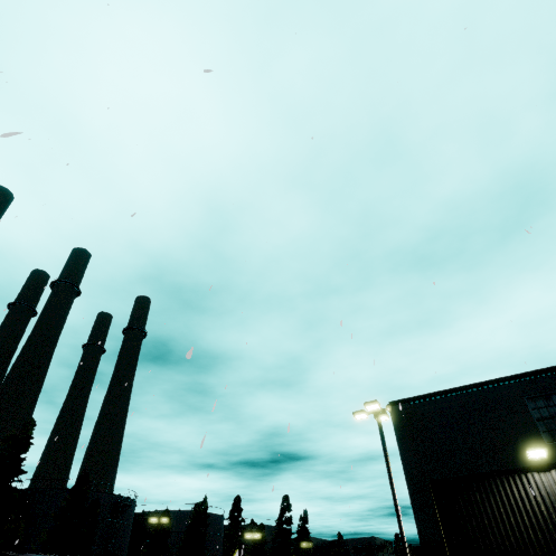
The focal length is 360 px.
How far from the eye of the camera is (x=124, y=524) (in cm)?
4686

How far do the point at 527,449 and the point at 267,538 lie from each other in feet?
265

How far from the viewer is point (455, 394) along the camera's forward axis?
473 inches

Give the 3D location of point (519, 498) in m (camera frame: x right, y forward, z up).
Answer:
(6.83, 9.54, -6.29)

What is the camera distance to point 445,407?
11.9 m

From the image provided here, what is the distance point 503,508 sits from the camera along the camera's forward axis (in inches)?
376

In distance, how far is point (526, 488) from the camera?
9620 mm

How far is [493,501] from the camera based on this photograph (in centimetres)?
975

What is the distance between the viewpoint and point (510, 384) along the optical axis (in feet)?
37.5

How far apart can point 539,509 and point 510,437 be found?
1.93 m

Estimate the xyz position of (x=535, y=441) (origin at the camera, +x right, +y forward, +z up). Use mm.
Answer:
(7652, 10196, -4927)

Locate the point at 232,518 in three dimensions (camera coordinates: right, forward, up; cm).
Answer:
(-957, 7011, -5034)

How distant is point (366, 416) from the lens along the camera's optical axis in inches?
721

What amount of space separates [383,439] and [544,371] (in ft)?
27.6

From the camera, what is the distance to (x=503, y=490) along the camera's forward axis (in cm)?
981
